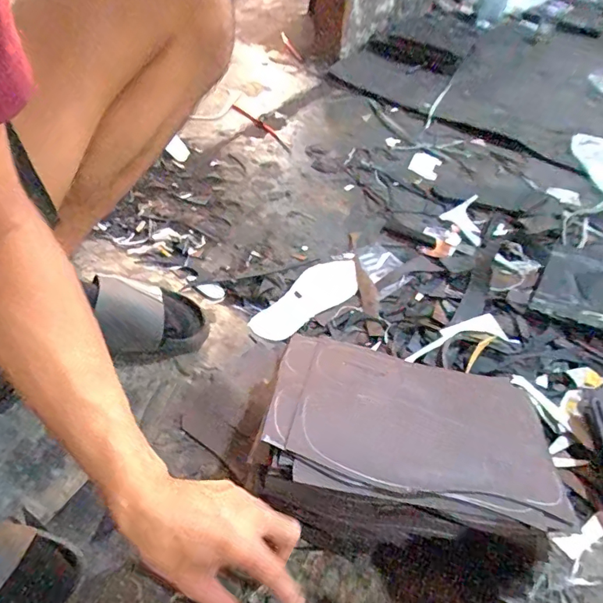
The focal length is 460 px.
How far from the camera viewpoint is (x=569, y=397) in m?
0.61

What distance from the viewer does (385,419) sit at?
46.6 centimetres

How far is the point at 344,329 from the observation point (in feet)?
2.30

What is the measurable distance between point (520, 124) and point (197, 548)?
126.5cm

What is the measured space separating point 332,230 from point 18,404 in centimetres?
57.5

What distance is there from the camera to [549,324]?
70.9 centimetres

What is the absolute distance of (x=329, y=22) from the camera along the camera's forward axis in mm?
1555

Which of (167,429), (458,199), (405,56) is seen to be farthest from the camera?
(405,56)

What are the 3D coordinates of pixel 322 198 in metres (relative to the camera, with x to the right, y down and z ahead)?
(0.041, -0.207, 0.927)

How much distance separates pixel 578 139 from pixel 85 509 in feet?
3.83

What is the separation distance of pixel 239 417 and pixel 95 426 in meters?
0.22

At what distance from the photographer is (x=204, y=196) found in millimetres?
897

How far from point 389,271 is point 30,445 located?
56.7 centimetres

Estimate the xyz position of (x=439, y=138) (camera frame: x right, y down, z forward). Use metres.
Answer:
(0.317, -0.375, 1.069)

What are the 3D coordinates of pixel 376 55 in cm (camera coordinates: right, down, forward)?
(23.1, -75.7, 142.4)

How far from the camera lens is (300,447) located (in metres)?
0.41

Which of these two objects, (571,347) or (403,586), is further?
(571,347)

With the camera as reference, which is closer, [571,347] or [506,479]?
[506,479]

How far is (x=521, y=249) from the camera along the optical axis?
83.7 centimetres

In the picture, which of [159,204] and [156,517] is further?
[159,204]

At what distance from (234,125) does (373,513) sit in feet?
3.05

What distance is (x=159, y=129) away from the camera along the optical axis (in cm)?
43.7

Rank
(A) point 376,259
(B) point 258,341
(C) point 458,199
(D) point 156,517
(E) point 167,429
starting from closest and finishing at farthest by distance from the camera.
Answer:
1. (D) point 156,517
2. (E) point 167,429
3. (B) point 258,341
4. (A) point 376,259
5. (C) point 458,199
